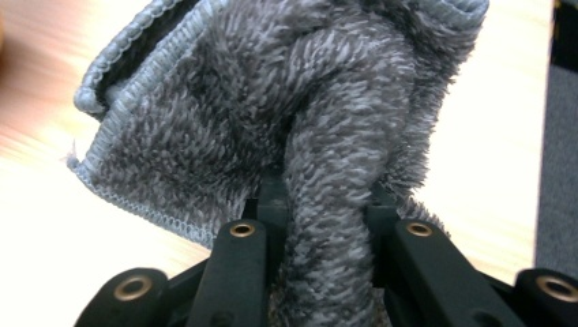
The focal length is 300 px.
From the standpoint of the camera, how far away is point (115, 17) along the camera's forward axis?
21.4cm

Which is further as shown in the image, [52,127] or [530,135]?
[530,135]

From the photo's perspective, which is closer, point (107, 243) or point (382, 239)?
point (382, 239)

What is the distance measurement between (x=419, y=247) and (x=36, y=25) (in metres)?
0.275

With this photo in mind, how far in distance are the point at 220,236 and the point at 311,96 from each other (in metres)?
0.043

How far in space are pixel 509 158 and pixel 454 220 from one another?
0.063m

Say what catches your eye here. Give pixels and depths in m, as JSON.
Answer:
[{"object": "cloth", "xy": [273, 123], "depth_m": 0.086}]

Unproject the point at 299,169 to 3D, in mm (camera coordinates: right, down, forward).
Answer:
(3, 2, 82)

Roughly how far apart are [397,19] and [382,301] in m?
0.075

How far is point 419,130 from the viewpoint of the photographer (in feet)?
0.310

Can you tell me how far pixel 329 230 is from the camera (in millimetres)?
75

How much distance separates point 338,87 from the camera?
0.077m

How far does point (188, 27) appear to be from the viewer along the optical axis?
77mm

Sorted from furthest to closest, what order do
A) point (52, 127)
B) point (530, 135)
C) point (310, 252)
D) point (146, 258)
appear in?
point (530, 135), point (52, 127), point (146, 258), point (310, 252)

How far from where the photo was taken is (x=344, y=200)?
77 mm

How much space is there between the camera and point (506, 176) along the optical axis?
0.194m

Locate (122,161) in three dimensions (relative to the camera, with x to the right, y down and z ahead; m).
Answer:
(-0.050, -0.001, 0.089)

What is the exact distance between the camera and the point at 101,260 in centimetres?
15.9
